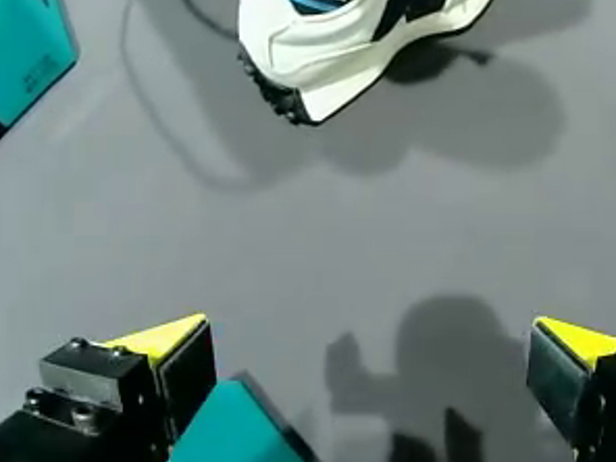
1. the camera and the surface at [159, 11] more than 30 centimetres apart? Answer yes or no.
Yes.
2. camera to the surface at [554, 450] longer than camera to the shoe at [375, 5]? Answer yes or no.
No.
